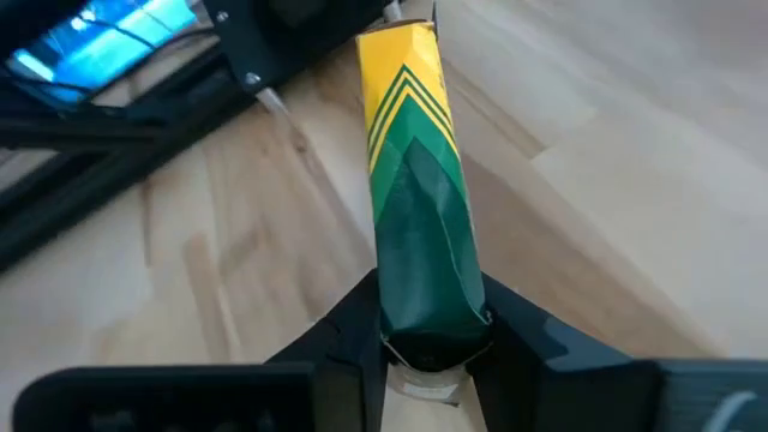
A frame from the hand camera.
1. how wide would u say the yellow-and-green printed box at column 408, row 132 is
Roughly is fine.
2 cm.
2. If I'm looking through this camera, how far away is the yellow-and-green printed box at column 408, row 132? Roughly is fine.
9 cm.
